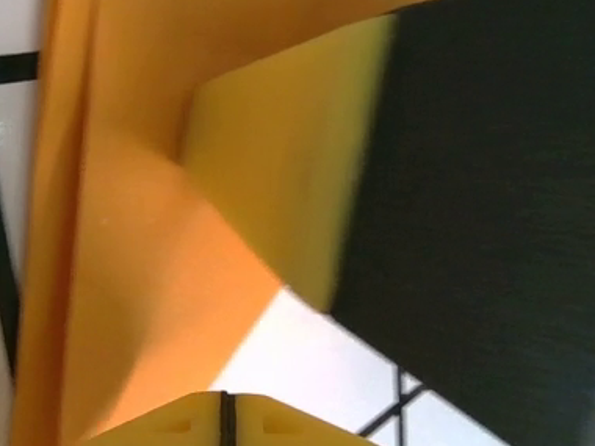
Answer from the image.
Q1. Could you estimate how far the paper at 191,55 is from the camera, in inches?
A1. About 4.0 inches

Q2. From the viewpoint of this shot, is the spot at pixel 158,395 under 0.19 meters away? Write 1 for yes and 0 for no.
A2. 1

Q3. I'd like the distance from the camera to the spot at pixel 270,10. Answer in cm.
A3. About 11.7 centimeters

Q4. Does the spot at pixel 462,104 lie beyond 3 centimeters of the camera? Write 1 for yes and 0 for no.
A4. 1

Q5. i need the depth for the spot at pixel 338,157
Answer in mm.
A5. About 70 millimeters

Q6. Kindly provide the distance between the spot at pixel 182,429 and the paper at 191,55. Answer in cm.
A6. About 6.0 centimeters

